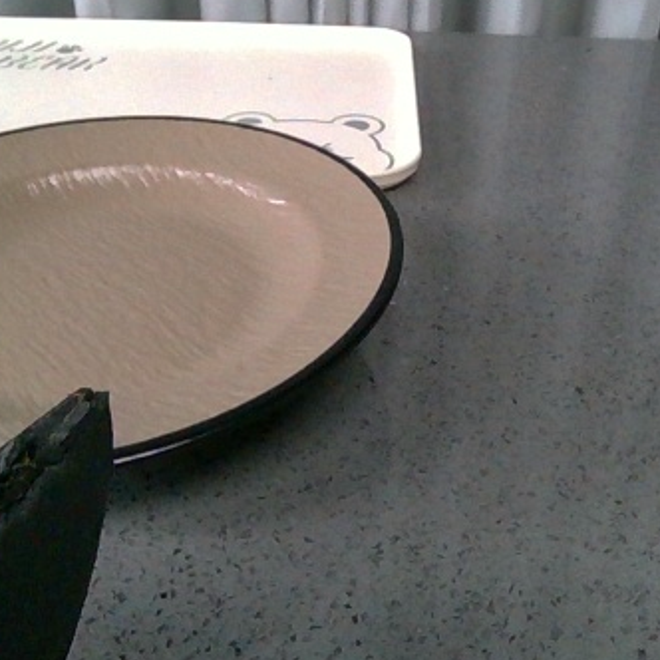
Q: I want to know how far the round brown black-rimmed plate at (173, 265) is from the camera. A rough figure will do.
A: That's 13 inches.
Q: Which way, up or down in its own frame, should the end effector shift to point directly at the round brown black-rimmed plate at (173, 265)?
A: Move down.
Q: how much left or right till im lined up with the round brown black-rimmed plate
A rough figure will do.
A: Probably 3 inches to the left.
